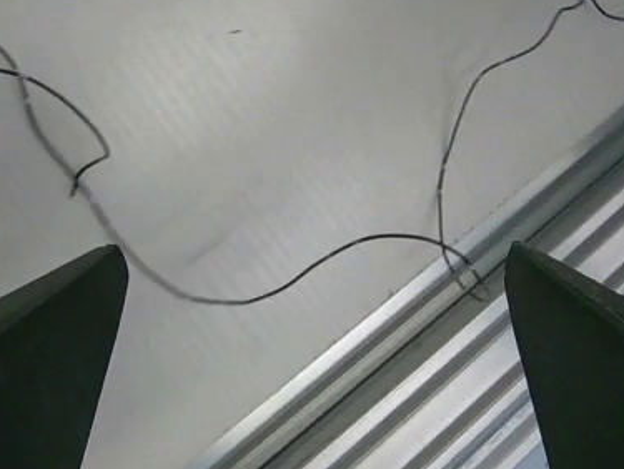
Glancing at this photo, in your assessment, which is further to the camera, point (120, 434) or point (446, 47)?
point (446, 47)

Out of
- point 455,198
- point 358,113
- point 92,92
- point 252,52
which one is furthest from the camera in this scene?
point 455,198

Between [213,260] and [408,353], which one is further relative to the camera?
[408,353]

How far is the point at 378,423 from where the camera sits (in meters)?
0.34

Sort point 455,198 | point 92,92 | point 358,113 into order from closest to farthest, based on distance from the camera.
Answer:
1. point 92,92
2. point 358,113
3. point 455,198

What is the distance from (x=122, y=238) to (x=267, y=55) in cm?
10.3

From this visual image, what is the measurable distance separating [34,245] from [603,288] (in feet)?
0.74

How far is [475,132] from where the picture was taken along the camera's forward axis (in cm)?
33.4

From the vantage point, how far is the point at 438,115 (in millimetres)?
325

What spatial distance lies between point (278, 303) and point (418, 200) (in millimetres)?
87

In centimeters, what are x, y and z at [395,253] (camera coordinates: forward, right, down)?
(32.7, 4.0, 1.0)

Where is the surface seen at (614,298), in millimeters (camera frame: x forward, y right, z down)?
(109, 50, 11)

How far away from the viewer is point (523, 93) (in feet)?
1.12

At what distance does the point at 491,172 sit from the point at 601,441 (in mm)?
253

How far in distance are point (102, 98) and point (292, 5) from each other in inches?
3.72

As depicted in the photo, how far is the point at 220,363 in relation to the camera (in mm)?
303

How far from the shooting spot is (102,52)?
0.868ft

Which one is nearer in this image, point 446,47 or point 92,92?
point 92,92

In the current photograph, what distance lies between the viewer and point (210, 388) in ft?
0.99

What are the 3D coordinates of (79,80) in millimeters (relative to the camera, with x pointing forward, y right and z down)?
(263, -98, -63)

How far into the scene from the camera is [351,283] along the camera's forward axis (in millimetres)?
321

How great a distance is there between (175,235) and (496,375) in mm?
192

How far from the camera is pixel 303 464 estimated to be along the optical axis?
32.5 centimetres
